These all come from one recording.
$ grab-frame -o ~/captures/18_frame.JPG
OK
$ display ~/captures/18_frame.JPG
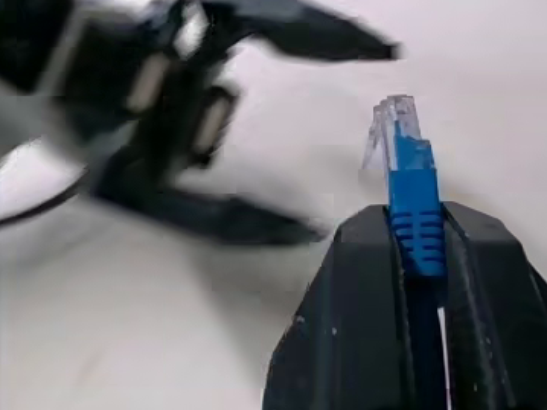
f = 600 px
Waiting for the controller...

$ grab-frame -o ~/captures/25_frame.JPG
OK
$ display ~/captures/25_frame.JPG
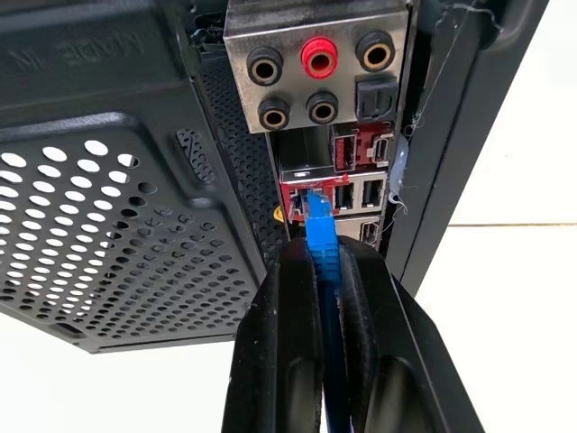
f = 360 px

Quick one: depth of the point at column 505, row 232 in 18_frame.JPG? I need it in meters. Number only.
0.078
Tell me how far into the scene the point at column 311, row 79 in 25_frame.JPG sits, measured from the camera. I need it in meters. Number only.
0.086
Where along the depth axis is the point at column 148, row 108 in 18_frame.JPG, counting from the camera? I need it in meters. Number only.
0.205
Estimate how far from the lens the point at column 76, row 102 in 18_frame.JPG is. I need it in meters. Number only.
0.204
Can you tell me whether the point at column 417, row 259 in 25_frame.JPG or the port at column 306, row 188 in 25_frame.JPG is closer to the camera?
port at column 306, row 188 in 25_frame.JPG
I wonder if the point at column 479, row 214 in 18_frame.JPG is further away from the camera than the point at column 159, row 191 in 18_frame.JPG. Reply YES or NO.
NO
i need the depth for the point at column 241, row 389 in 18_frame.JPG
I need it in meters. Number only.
0.231
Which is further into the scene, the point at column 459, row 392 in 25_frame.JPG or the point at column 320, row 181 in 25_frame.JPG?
point at column 320, row 181 in 25_frame.JPG
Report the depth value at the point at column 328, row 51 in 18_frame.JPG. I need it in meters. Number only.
0.201
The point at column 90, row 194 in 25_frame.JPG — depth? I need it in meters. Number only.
0.104
